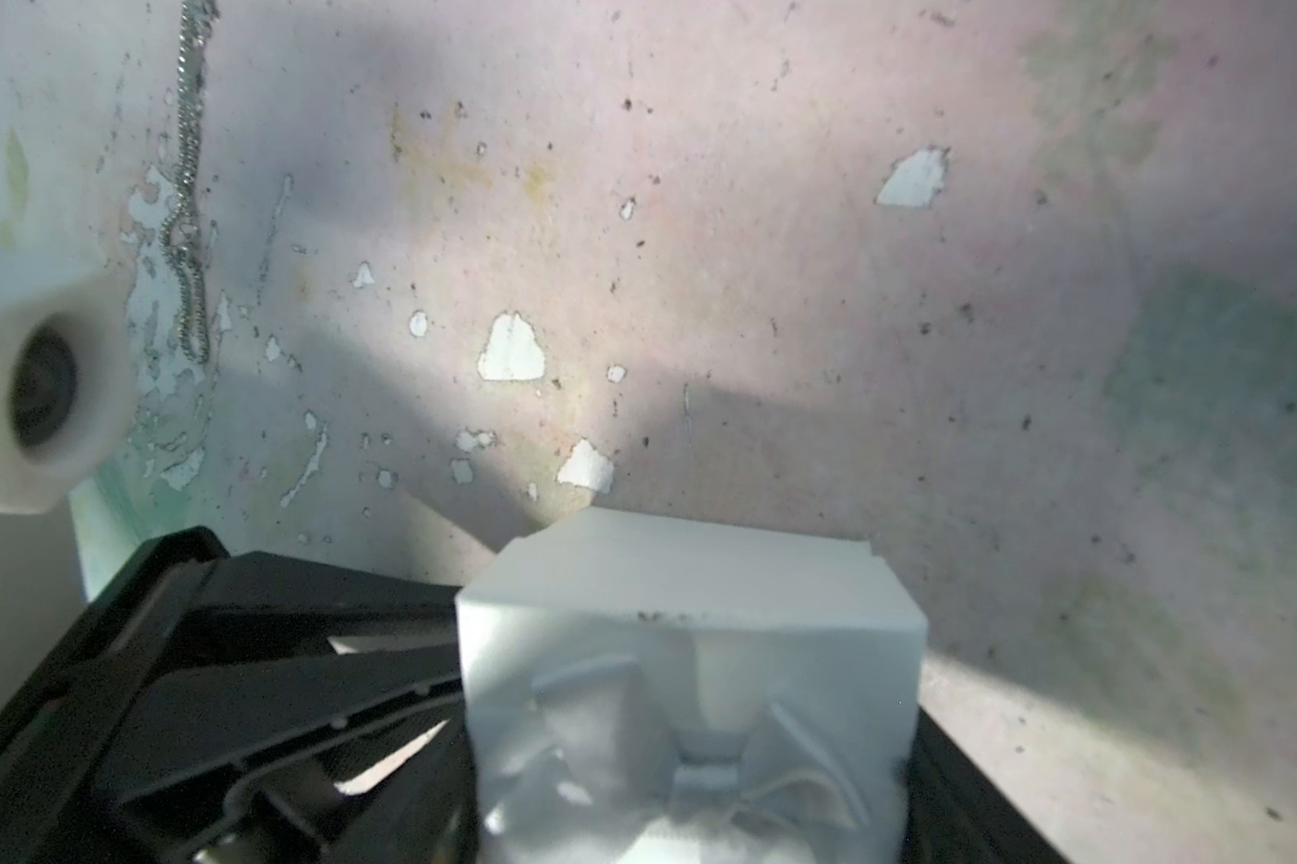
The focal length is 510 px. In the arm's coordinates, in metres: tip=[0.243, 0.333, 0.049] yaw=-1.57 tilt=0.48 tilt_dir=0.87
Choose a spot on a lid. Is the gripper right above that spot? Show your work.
Lid: pixel (692, 702)
Where the gripper would land: (674, 717)
Gap right in the picture ≈ 0.009 m
Gap up in the picture ≈ 0.016 m
Picture right, in the arm's axes = (cos(yaw), sin(yaw)) = (cos(-1.57), sin(-1.57)) = (0.001, -1.000)
Picture up, in the arm's axes = (-sin(yaw), cos(yaw)) = (1.000, 0.001)
Move = gap right × picture right + gap up × picture up = 0.009 × (0.001, -1.000) + 0.016 × (1.000, 0.001) = (0.016, -0.009) m
New position = tip + move = (0.243, 0.333) + (0.016, -0.009) = (0.259, 0.324) m
Distance to move = √(0.016² + (-0.009)²) = 0.018 m
Lined up (within 0.02 m)? 0.018 < 0.02, so yes
